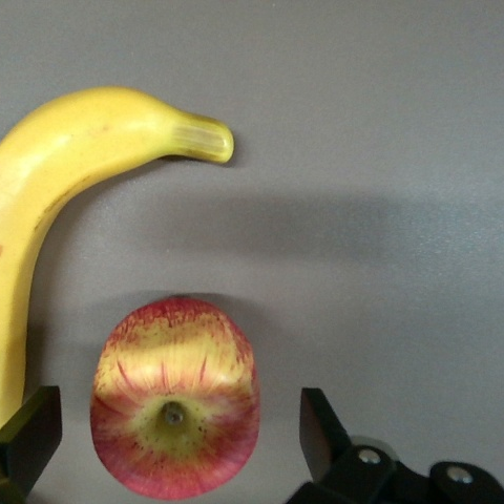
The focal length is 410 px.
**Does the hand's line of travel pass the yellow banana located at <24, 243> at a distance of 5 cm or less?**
No

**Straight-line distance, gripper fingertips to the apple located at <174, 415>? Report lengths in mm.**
16 mm in a straight line.

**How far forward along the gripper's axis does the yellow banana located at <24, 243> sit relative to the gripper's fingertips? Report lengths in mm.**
That'd be 9 mm.

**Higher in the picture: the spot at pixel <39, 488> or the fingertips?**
In the picture, the fingertips appear higher than the spot at pixel <39, 488>.

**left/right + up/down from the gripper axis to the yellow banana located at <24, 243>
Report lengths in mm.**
It's 64 mm left and 67 mm up in the gripper's frame.

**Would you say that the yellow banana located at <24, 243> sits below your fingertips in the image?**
No.

